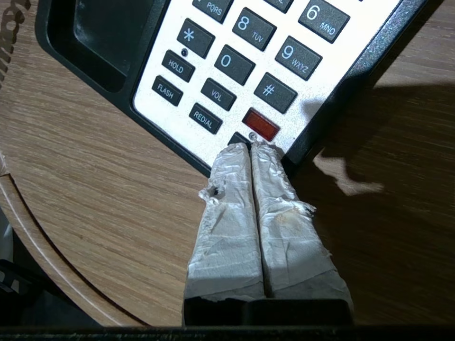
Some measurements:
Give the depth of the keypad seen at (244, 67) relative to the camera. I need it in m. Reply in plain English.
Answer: Relative to the camera, the keypad seen at (244, 67) sits at a depth of 0.112 meters.
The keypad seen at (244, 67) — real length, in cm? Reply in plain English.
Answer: The maximum extent of the keypad seen at (244, 67) is roughly 1.4 centimeters.
